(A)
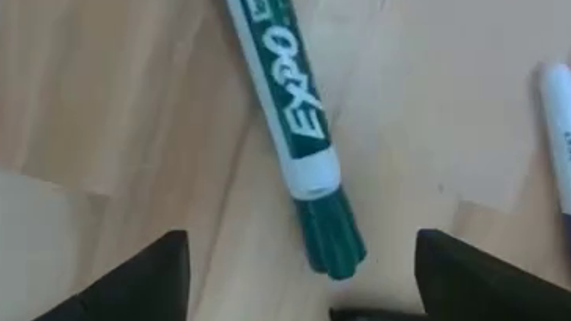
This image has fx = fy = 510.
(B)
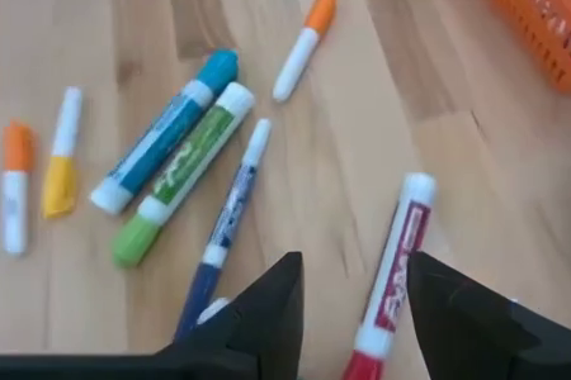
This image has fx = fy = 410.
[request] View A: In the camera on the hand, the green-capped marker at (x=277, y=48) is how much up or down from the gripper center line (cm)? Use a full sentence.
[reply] In the gripper's frame, the green-capped marker at (x=277, y=48)'s up/down displacement from the approach line is 3.6 cm up.
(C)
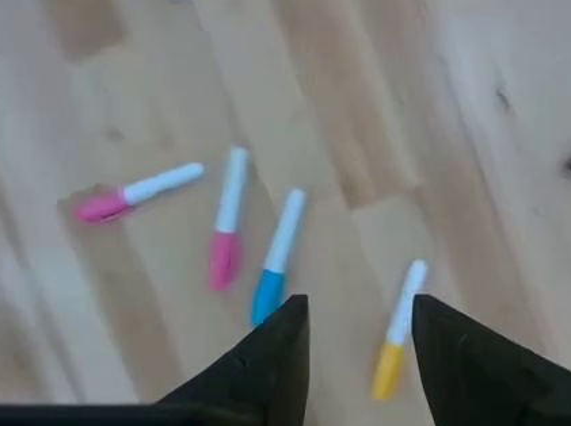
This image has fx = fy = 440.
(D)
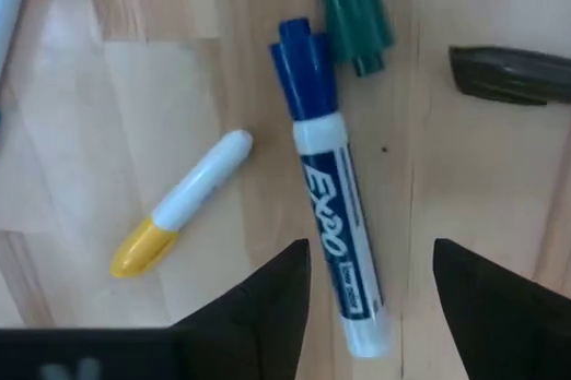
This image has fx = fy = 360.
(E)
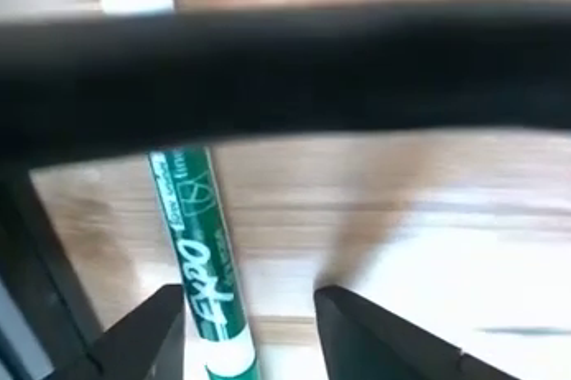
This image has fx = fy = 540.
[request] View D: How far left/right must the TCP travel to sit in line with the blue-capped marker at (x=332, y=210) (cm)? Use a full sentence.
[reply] The TCP must translate sideways to align with the blue-capped marker at (x=332, y=210), by 1.2 cm to the left.
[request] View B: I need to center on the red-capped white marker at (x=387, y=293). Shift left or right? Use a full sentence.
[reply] Aligning the TCP with the red-capped white marker at (x=387, y=293) requires a shift to the right.
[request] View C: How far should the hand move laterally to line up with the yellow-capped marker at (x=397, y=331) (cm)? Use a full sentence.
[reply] Measured sideways from the fingers, the position of the yellow-capped marker at (x=397, y=331) is 3.5 cm to the right.
